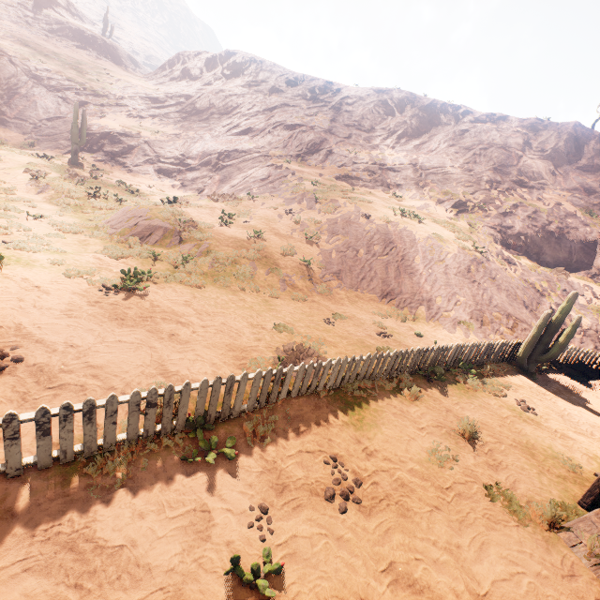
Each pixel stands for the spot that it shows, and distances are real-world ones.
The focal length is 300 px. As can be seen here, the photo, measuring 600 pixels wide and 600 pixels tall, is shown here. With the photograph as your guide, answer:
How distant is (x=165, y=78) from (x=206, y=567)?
217 ft

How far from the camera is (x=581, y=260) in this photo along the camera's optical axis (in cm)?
2314

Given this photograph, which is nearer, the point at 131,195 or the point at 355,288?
the point at 355,288

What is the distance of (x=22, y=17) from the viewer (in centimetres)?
5038

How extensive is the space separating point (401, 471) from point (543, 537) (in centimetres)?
223

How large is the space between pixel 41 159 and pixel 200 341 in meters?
26.1

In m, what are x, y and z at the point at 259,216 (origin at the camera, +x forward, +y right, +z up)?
(17.73, -2.41, 4.96)

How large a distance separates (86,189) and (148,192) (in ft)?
18.6

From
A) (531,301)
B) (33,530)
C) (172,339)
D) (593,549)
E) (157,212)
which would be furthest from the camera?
(531,301)

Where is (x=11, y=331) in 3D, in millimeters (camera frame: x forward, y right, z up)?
(5820, -5593, -609)

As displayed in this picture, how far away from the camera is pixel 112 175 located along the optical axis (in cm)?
2828

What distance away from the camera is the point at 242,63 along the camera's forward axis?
50094 millimetres

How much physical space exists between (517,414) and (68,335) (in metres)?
11.3

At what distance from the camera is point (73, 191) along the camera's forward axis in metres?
17.3

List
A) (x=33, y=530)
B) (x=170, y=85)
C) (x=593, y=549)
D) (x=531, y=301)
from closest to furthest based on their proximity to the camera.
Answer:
(x=33, y=530), (x=593, y=549), (x=531, y=301), (x=170, y=85)

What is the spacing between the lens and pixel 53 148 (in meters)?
29.9

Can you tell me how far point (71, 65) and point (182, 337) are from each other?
59.8m

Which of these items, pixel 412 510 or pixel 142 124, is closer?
pixel 412 510

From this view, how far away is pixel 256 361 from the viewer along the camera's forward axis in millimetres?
7184

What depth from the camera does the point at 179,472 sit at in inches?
174

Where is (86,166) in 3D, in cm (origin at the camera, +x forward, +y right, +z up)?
(2777, -1974, 1236)

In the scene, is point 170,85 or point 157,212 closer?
point 157,212

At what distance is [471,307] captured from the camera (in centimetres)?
1433
